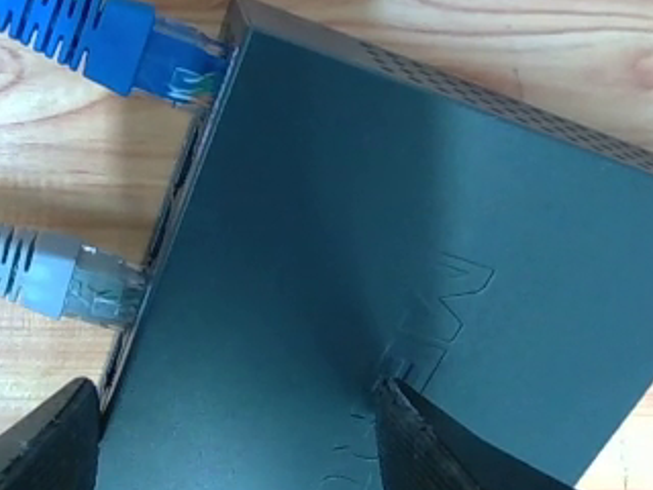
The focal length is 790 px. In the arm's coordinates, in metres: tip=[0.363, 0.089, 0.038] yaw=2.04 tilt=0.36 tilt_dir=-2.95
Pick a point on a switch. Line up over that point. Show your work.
Switch: pixel (415, 319)
Spot straight below the gripper: (238, 400)
Offset right in the picture ~ 0.031 m
Offset up in the picture ~ 0.018 m
Picture right, in the arm's axes = (cos(yaw), sin(yaw)) = (cos(2.04), sin(2.04)) = (-0.452, 0.892)
Picture up, in the arm's axes = (-sin(yaw), cos(yaw)) = (-0.892, -0.452)
Move = offset right * picture right + offset up * picture up = 0.031 * (-0.452, 0.892) + 0.018 * (-0.892, -0.452) = (-0.030, 0.020) m
New position = tip + move = (0.363, 0.089) + (-0.030, 0.020) = (0.333, 0.109) m
Distance to move = sqrt((-0.030)**2 + 0.020**2) = 0.036 m
Lined up to begin with (within 0.02 m)? 0.036 >= 0.02, so no
